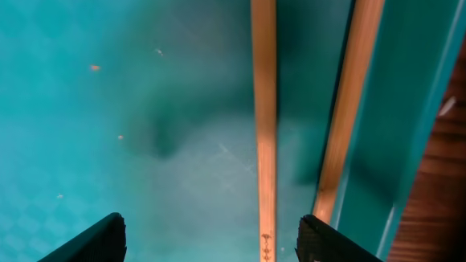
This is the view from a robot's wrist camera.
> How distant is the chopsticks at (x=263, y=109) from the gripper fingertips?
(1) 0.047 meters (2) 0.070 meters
1
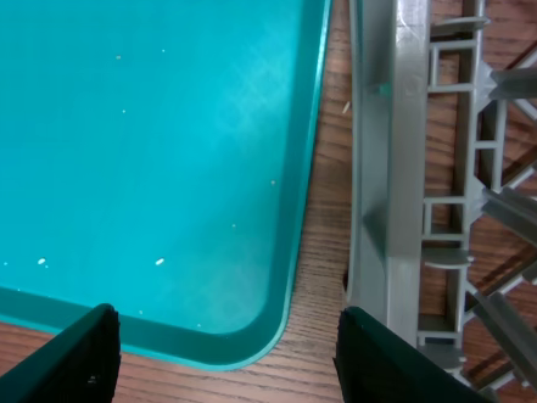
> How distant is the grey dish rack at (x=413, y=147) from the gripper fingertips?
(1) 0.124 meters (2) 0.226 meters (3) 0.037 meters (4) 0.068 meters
4
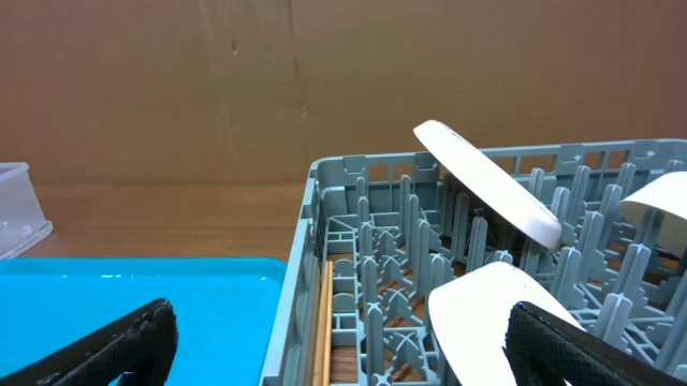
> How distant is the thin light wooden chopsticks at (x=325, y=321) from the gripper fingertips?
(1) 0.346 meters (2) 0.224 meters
2
